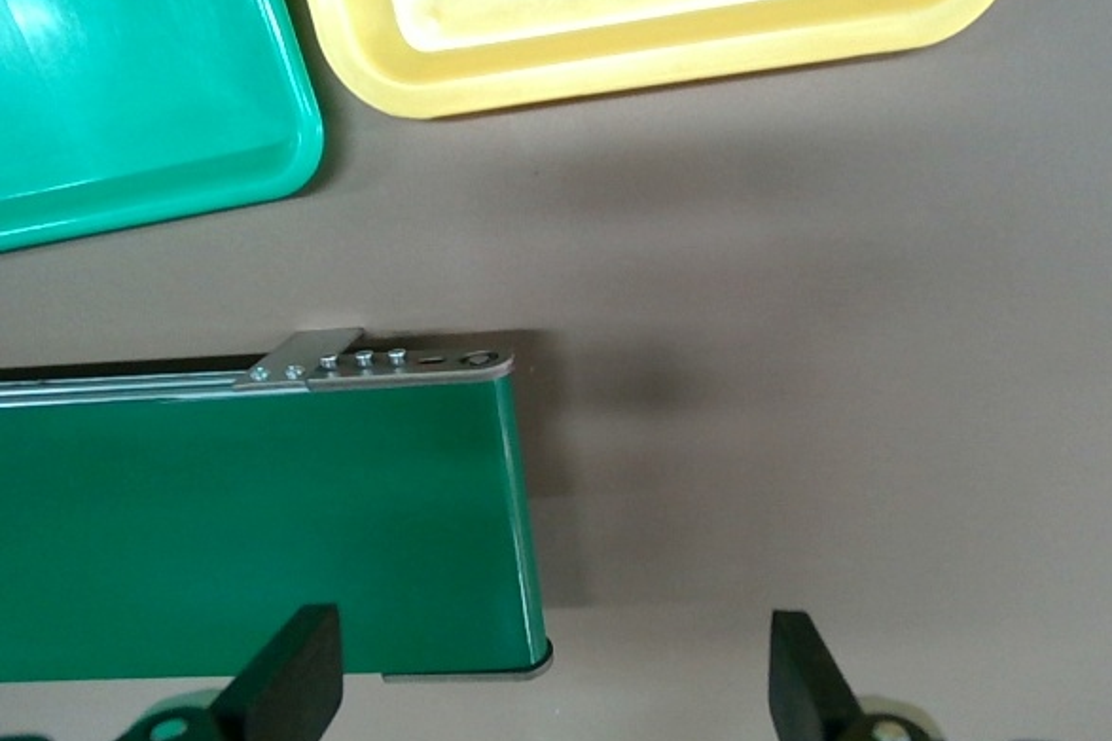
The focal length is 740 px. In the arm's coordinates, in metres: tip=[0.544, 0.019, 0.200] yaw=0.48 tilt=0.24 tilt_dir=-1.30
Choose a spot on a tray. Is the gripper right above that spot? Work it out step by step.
Tray: at (451, 8)
Spot straight below the gripper: (605, 337)
Gap right in the picture ≈ -0.062 m
Gap up in the picture ≈ 0.146 m
Picture right, in the arm's axes = (cos(yaw), sin(yaw)) = (cos(0.48), sin(0.48)) = (0.887, 0.462)
Picture up, in the arm's axes = (-sin(yaw), cos(yaw)) = (-0.462, 0.887)
Move = gap right · picture right + gap up · picture up = -0.062 · (0.887, 0.462) + 0.146 · (-0.462, 0.887) = (-0.122, 0.101) m
Target = tip + move = (0.544, 0.019) + (-0.122, 0.101) = (0.422, 0.120) m
Distance to move = √((-0.122)² + 0.101²) = 0.158 m
Lined up (within 0.02 m)? 0.158 ≥ 0.02, so no
